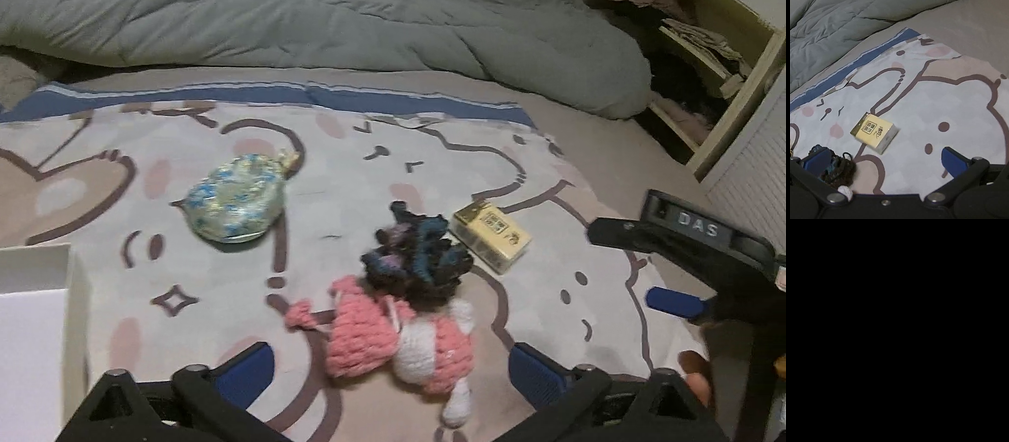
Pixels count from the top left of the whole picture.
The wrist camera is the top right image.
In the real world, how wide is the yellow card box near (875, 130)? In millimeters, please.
around 51 millimeters
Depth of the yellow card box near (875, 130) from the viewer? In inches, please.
around 11.2 inches
